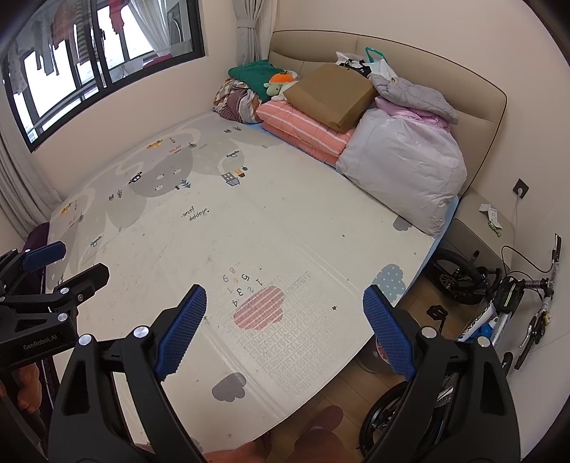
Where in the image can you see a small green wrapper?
(495,228)

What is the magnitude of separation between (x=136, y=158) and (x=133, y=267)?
0.884 m

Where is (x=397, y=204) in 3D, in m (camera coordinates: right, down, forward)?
(0.430, -0.093, 0.757)

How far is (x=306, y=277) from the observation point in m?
0.649

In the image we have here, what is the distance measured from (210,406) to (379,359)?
2.071 feet

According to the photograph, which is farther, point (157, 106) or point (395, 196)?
point (157, 106)

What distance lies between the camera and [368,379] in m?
0.817

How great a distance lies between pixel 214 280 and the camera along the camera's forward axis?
2.120ft

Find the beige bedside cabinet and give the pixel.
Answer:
(473,232)

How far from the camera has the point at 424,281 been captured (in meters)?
1.110

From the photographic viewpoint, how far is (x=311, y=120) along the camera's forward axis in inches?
36.80

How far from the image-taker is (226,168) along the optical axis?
0.982 metres

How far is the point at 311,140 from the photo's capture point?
37.74 inches

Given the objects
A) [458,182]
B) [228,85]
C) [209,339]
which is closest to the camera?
[209,339]

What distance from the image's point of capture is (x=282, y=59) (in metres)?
1.371

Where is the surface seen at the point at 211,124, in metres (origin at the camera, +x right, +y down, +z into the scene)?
(-0.515, -0.732, 1.352)

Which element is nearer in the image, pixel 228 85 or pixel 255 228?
pixel 255 228

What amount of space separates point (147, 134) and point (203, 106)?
1.640ft

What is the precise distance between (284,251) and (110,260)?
0.710m
